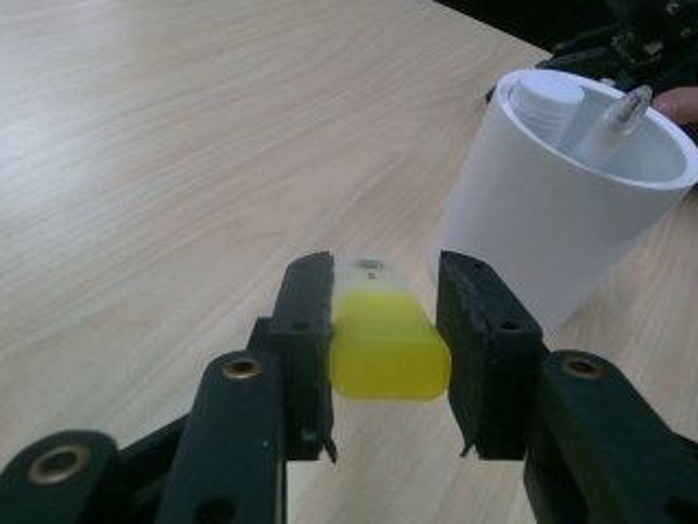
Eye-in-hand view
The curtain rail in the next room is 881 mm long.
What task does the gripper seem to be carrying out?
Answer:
Putting items into a cup
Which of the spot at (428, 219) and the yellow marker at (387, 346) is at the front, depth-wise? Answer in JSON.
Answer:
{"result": "yellow marker at (387, 346)"}
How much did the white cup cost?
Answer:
The photo can't show what the cup cost, so I can't tell.
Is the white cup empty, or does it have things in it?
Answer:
The white cup has a couple of items in it.
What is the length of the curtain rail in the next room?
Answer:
The curtain rail in the next room is 881 mm long.
